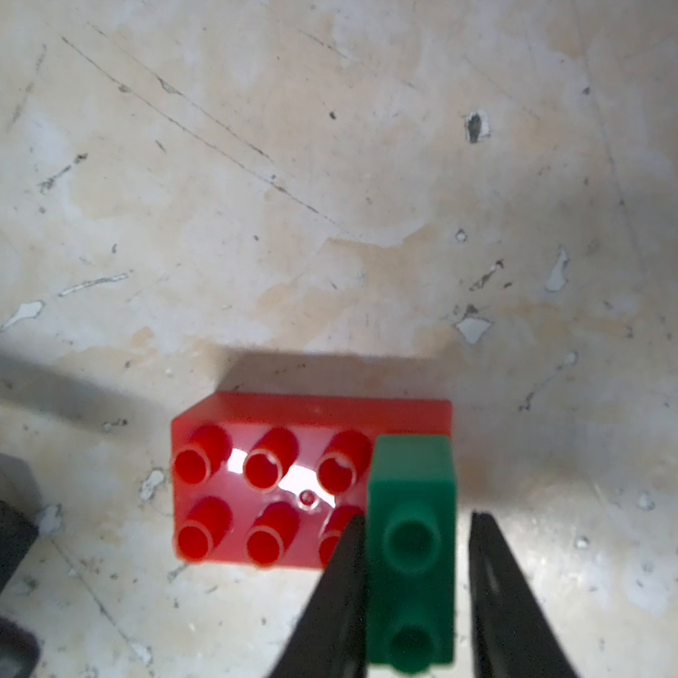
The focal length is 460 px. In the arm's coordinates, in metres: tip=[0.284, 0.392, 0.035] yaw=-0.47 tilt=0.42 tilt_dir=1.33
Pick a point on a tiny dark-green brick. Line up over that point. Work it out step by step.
Tiny dark-green brick: at (412, 519)
Going straight down, the gripper lands at: (410, 540)
Offset right in the picture ≈ 0.003 m
Offset up in the picture ≈ 0.016 m
Picture right, in the arm's axes = (cos(yaw), sin(yaw)) = (cos(-0.47), sin(-0.47)) = (0.892, -0.453)
Picture up, in the arm's axes = (-sin(yaw), cos(yaw)) = (0.453, 0.892)
Move = offset right × picture right + offset up × picture up = 0.003 × (0.892, -0.453) + 0.016 × (0.453, 0.892) = (0.010, 0.013) m
Target = tip + move = (0.284, 0.392) + (0.010, 0.013) = (0.294, 0.405) m
Length of the move = √(0.010² + 0.013²) = 0.016 m
Lined up before moving (within 0.02 m)? 0.016 < 0.02, so yes
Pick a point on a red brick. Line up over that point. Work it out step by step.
Red brick: at (271, 481)
Going straight down, the gripper lands at: (410, 540)
Offset right in the picture ≈ -0.030 m
Offset up in the picture ≈ 0.010 m
Picture right, in the arm's axes = (cos(yaw), sin(yaw)) = (cos(-0.47), sin(-0.47)) = (0.892, -0.453)
Picture up, in the arm's axes = (-sin(yaw), cos(yaw)) = (0.453, 0.892)
Move = offset right × picture right + offset up × picture up = -0.030 × (0.892, -0.453) + 0.010 × (0.453, 0.892) = (-0.022, 0.023) m
Target = tip + move = (0.284, 0.392) + (-0.022, 0.023) = (0.262, 0.415) m
Length of the move = √((-0.022)² + 0.023²) = 0.032 m
Lined up before moving (within 0.02 m)? 0.032 ≥ 0.02, so no
